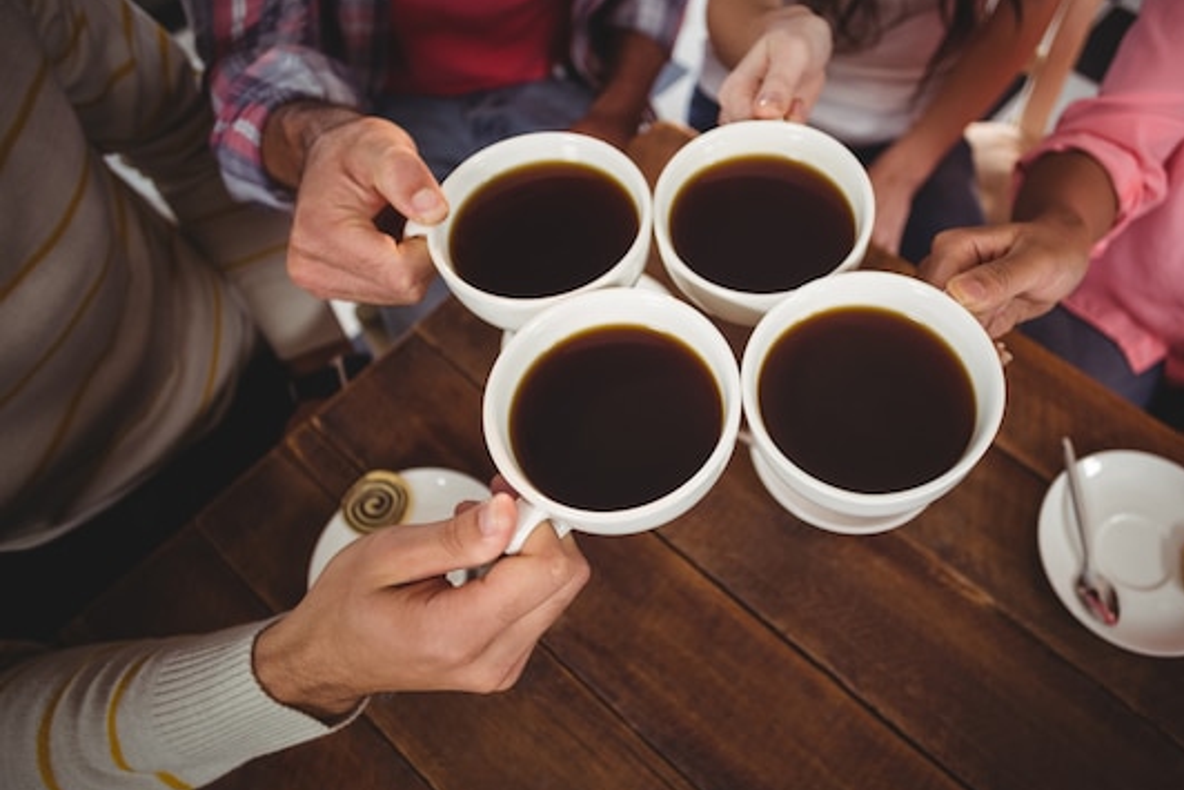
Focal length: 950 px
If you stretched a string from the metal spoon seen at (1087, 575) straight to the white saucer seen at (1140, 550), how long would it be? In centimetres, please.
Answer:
Around 5.5 centimetres
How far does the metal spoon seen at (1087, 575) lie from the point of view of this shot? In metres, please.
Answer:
Around 0.612 metres
